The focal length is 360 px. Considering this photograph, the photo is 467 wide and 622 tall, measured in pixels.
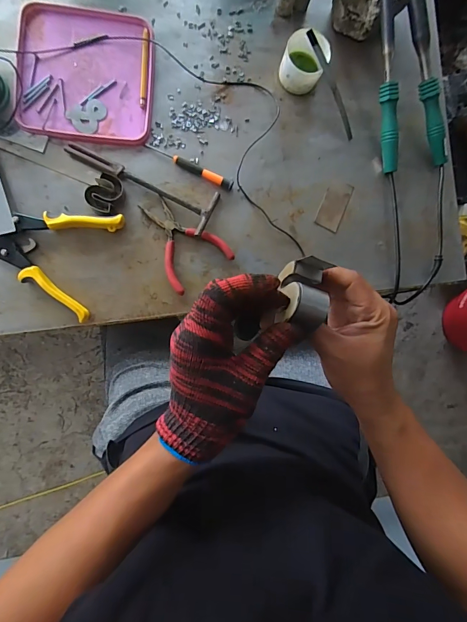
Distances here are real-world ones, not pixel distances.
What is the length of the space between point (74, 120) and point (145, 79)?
12.1 centimetres

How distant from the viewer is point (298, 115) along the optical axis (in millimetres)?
567

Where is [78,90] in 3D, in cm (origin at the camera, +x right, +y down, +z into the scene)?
(-22.5, -32.1, 52.1)

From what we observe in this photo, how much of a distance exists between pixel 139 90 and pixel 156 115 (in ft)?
0.14

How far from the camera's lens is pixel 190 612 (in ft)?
0.78

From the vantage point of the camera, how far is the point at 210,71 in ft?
1.80

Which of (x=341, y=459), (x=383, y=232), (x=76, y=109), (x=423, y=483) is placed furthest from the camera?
(x=383, y=232)

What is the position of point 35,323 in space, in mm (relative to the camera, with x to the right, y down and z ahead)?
(-282, 18, 511)

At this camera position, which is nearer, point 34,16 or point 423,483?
point 423,483

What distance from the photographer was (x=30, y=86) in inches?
20.04

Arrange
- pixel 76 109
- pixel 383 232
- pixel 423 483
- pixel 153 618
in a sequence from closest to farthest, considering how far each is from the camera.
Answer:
pixel 153 618 < pixel 423 483 < pixel 76 109 < pixel 383 232

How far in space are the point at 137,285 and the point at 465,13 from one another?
1.58 m

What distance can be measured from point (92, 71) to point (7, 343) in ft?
3.24

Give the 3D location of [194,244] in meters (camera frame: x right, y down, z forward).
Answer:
(-0.059, -0.101, 0.545)

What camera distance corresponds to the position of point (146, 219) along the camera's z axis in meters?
0.53

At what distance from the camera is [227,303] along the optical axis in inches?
10.29

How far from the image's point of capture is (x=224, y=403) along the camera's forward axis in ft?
0.88

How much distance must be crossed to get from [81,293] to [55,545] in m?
0.32

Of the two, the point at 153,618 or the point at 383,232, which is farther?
the point at 383,232

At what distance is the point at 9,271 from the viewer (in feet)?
1.65

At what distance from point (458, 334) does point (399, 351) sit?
21.4cm

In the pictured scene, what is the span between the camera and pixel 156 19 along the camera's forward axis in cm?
54.1

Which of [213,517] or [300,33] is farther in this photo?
[300,33]
